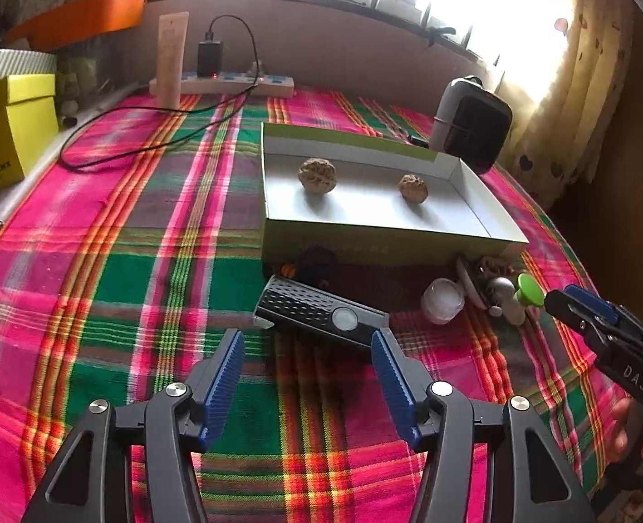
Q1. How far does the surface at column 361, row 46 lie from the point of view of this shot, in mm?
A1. Around 491 mm

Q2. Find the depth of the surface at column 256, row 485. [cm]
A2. Around 9.1 cm

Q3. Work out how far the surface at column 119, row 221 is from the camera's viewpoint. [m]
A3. Around 0.167 m

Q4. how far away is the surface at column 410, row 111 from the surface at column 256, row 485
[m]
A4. Around 0.703 m

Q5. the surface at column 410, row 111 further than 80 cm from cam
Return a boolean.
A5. False

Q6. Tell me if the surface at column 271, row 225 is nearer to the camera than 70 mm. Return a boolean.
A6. False

